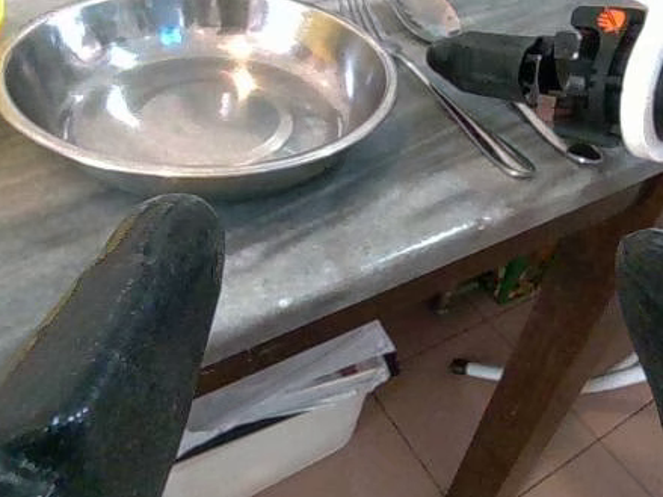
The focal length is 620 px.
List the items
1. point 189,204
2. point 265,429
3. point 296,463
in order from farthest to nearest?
point 296,463 → point 265,429 → point 189,204

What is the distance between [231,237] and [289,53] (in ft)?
0.39

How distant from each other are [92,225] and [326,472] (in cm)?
77.9

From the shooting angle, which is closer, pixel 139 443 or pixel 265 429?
pixel 139 443

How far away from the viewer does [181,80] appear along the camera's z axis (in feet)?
0.92

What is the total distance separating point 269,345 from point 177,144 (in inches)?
3.85

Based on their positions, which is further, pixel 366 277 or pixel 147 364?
pixel 366 277

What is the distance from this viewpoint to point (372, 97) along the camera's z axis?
0.27 m

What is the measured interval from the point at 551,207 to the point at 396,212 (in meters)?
0.07

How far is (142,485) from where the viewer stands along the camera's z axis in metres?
0.07

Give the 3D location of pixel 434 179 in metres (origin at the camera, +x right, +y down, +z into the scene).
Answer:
(0.044, -0.030, 0.256)

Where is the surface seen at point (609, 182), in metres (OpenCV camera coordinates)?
(0.124, -0.030, 0.262)

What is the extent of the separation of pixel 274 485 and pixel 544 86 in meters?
0.78

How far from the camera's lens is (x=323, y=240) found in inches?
8.86

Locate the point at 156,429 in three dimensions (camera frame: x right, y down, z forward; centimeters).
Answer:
(-2.1, 2.2, 7.6)

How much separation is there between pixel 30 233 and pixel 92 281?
0.16 meters

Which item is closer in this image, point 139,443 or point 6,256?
point 139,443

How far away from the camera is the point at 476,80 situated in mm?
282

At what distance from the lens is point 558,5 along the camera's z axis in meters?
0.42

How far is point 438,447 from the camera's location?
0.95 meters

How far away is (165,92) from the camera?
0.28 m

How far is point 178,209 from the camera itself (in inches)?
3.60

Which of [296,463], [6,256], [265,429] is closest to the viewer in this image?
[6,256]
